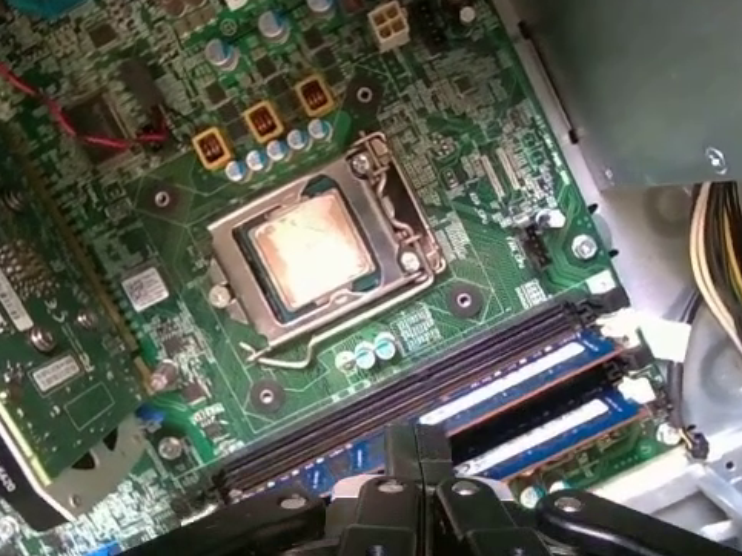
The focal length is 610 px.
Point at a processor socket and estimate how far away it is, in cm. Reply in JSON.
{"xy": [332, 246], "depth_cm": 19.8}
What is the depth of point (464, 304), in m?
0.205
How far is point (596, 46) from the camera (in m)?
0.163
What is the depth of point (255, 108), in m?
0.190
